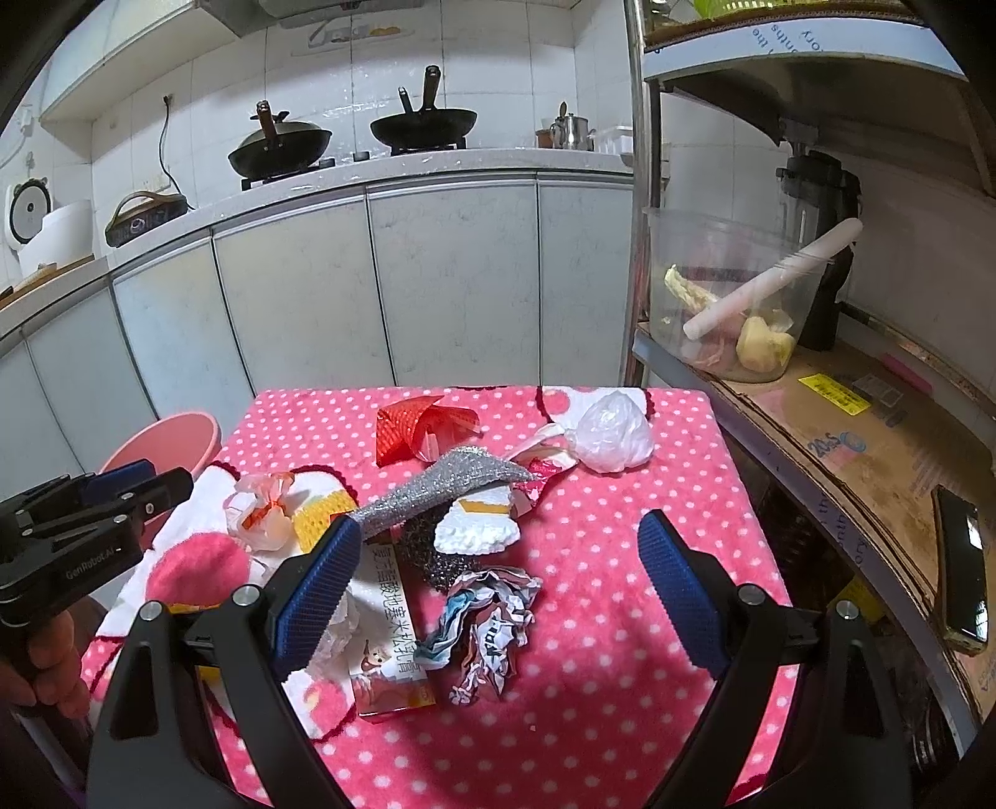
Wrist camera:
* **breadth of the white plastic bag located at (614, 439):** 0.061 meters.
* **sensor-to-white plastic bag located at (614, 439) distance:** 0.282 meters.
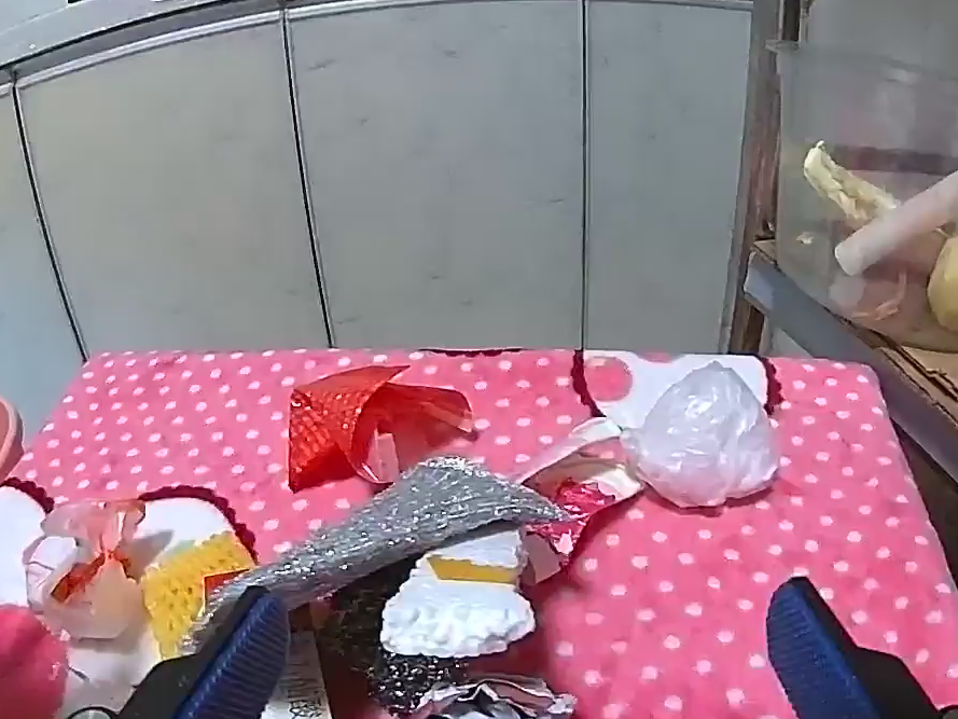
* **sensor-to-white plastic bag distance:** 0.278 meters.
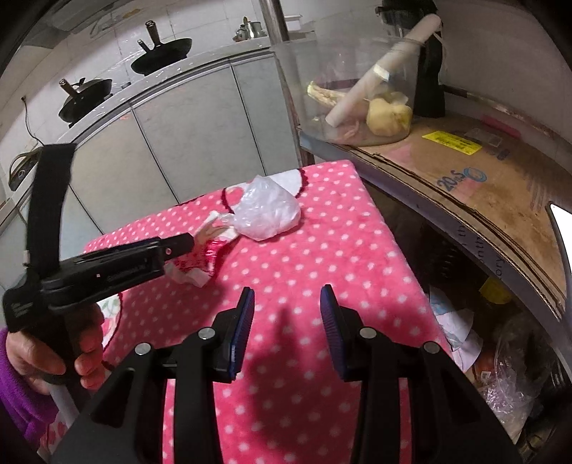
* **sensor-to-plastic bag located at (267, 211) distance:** 0.206 meters.
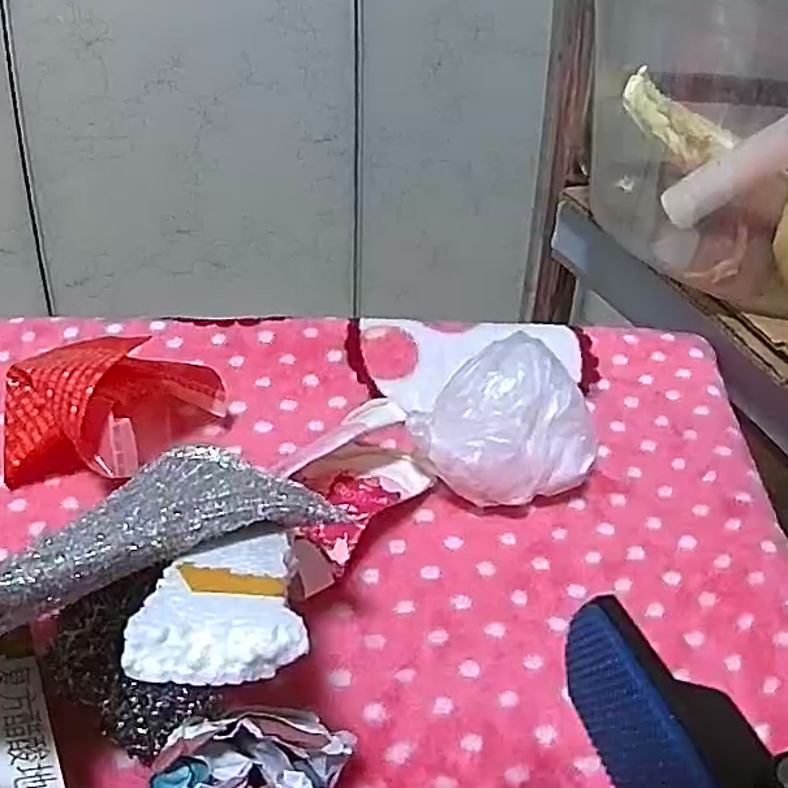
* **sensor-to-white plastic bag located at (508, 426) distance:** 0.277 meters.
